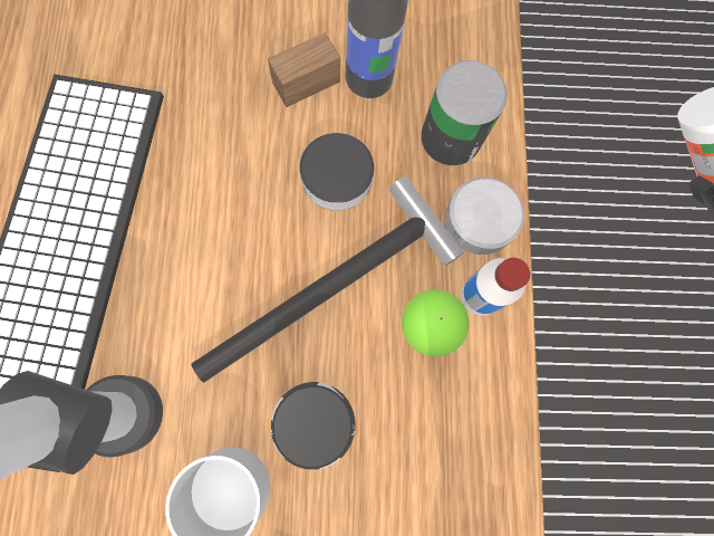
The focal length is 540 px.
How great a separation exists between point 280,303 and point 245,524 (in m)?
0.230

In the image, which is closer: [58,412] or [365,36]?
[58,412]

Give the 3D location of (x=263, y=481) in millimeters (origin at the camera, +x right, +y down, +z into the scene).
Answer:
(-91, 208, 526)

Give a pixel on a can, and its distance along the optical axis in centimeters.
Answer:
(463, 112), 55.0 centimeters

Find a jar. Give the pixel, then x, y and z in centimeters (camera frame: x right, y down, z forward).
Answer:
[312, 426], at (-3.7, 13.3, 45.6)

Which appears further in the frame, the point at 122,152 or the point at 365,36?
the point at 122,152

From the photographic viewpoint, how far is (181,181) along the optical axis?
25.04 inches

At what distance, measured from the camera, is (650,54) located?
153.7 centimetres

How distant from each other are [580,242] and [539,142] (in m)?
0.293

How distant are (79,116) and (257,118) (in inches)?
8.01

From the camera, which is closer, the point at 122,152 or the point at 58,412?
the point at 58,412

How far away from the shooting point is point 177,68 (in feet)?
2.194

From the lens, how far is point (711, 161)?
1.227 ft

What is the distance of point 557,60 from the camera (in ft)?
4.984

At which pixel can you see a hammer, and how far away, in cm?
(338,279), 59.1 cm

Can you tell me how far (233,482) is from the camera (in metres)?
0.560

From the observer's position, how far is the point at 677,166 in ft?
4.793

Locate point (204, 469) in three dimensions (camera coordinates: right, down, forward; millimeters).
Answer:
(-158, 209, 562)

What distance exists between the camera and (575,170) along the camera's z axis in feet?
4.742

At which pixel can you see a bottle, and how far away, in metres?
(495, 286), 0.522 metres

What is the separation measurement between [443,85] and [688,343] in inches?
45.27
